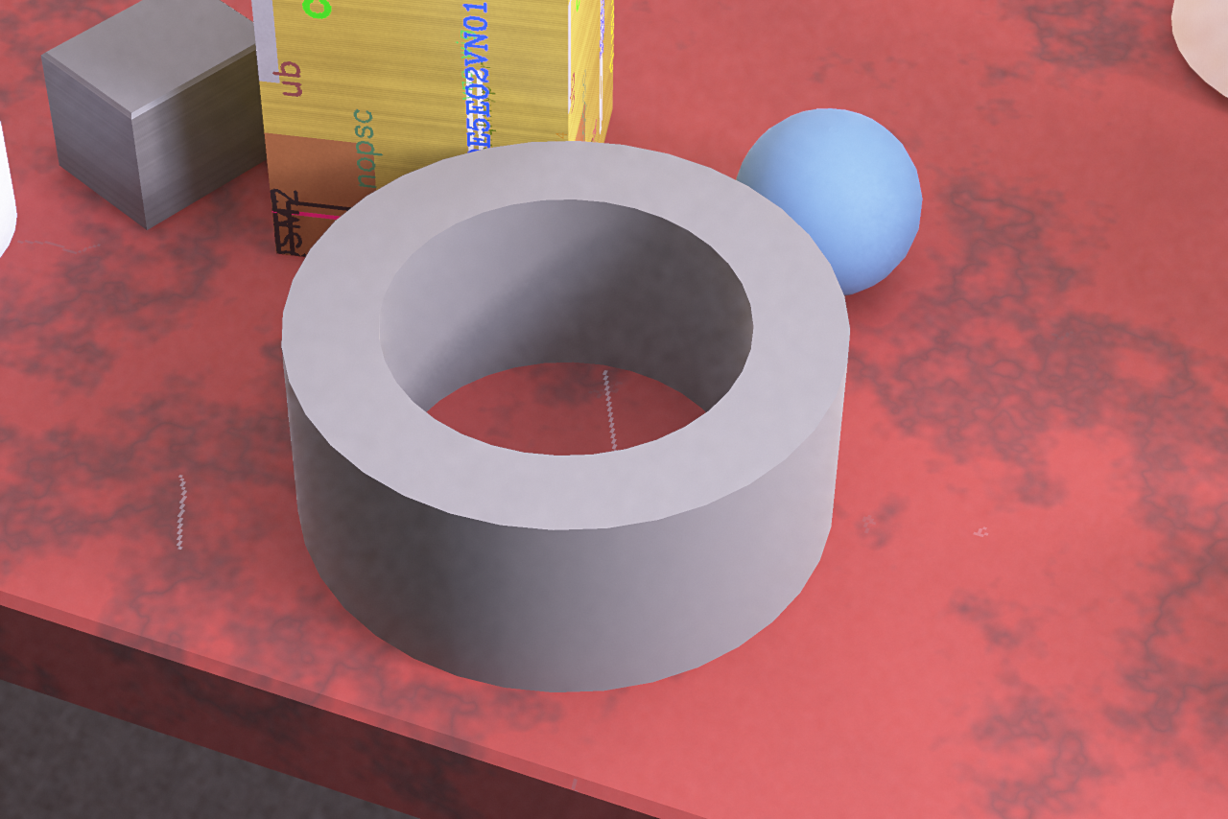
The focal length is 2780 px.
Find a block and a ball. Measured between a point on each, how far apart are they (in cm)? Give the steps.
Block: at (157, 105), depth ≈ 63.4 cm
Ball: at (840, 190), depth ≈ 61.1 cm
Difference in the image plane ≈ 15.5 cm
Depth difference = 63.4 − 61.1 = 2.3 cm
Straight-line distance = √(difference in the image plane² + depth difference²) = √(15.5² + 2.3²) = 15.7 cm
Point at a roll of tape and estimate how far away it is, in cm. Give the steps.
Location: (578, 527)
Opposite edges: (289, 416), (841, 416)
Span in the image = 841 − 289 = 552 px
Physical span ≈ 11.0 cm
Depth = focal length × physical span ÷ span in the image = 2780 × 11.0 ÷ 552 = 55.4 cm
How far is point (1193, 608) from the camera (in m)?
0.575
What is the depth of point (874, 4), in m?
0.721
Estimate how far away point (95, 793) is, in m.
1.410
